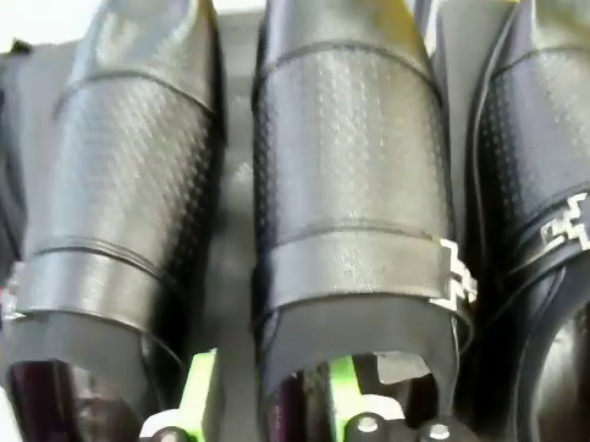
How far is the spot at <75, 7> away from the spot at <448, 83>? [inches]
My estimate is 62.8 inches.
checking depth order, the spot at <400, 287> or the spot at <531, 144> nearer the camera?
Looks like the spot at <400, 287>.
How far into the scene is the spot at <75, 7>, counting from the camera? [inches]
53.0 inches or so.
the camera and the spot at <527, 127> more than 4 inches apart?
Yep
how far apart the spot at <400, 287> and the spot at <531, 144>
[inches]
4.0 inches
